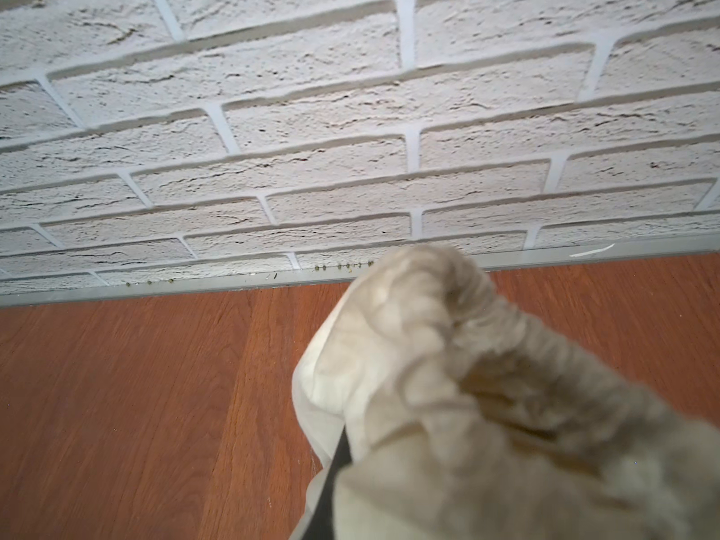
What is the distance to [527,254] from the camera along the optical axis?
37.7cm

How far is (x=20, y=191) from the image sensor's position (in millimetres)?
360

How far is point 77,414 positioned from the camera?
1.193 ft

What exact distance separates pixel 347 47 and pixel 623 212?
1.113 ft

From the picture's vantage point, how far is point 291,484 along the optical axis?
0.278m

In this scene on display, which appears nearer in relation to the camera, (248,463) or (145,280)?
(248,463)

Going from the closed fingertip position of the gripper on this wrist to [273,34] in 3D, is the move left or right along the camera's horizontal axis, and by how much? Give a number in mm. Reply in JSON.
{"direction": "left", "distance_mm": 68}

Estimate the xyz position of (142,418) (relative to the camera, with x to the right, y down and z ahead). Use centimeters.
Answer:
(-23.9, 15.3, 34.5)

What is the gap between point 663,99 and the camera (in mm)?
244

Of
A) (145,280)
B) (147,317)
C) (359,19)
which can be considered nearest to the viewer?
(359,19)

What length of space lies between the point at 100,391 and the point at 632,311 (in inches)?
23.83

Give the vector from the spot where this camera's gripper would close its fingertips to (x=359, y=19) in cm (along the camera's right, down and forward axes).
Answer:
(-0.4, -21.7, 11.9)

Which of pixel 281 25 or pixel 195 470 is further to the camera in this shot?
pixel 195 470

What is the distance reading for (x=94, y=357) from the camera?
0.407m

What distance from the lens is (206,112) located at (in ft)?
0.899

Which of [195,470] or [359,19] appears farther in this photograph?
[195,470]

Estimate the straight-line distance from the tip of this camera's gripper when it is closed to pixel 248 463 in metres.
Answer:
0.260

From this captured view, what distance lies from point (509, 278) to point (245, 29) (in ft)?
1.107

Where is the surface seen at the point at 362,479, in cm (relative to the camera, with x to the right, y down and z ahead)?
(0.1, 4.4, 6.9)

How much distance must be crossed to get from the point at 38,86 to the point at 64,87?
23mm

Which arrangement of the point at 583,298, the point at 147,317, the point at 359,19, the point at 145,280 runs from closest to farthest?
the point at 359,19 < the point at 583,298 < the point at 147,317 < the point at 145,280

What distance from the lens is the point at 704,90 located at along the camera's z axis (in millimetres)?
236

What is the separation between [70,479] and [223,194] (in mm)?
314

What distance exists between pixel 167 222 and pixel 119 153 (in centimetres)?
9.1

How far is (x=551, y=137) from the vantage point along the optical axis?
10.74 inches

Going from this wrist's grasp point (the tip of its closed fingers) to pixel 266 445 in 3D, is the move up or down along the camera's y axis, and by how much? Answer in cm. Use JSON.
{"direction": "down", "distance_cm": 11.1}

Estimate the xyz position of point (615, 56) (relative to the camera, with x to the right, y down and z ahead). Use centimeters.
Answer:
(19.5, -15.2, 22.2)
